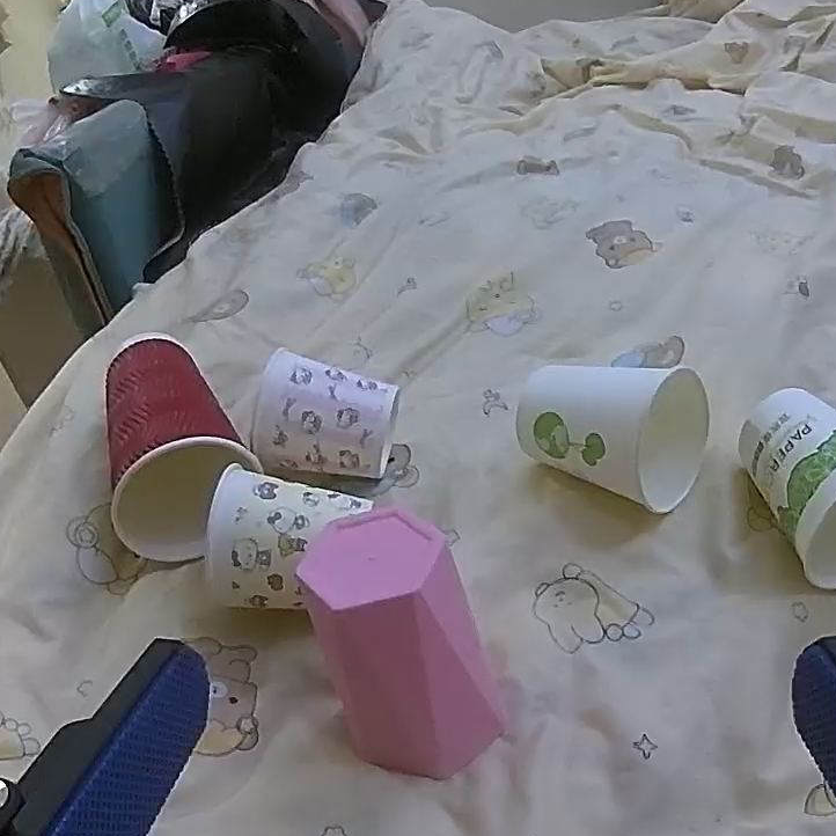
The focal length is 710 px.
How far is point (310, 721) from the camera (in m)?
0.286
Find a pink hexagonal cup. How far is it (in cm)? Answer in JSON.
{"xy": [402, 640], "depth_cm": 22.6}
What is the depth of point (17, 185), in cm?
51.4
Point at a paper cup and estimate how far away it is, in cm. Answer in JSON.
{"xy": [616, 432], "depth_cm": 32.5}
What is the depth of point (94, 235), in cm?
57.7
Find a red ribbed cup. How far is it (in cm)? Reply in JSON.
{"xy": [165, 444], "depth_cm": 32.6}
